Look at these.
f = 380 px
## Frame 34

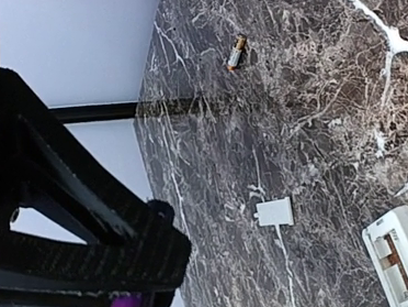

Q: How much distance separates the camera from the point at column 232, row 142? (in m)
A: 0.443 m from the camera.
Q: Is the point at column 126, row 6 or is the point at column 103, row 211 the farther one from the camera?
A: The point at column 126, row 6 lies farther out.
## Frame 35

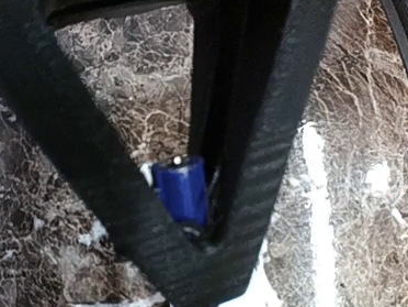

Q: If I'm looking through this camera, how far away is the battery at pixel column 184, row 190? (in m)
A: Its depth is about 0.067 m.
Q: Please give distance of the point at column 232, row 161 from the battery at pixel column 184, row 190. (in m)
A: It comes to 0.011 m.
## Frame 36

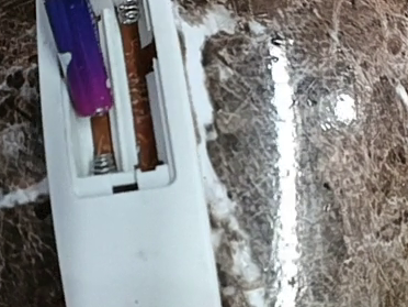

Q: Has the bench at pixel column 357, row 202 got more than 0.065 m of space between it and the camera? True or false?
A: True
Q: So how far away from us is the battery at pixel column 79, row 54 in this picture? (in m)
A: 0.076 m or so.
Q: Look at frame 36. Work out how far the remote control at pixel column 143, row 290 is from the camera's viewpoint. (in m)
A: 0.079 m, roughly.
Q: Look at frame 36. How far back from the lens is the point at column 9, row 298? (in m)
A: The depth is 0.093 m.
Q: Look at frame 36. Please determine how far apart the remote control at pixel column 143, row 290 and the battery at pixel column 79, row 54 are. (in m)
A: Looks like 0.054 m.
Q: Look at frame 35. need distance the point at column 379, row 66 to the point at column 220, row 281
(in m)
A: Around 0.175 m, point to point.
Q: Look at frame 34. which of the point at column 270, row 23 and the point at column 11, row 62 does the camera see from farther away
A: I think the point at column 11, row 62.
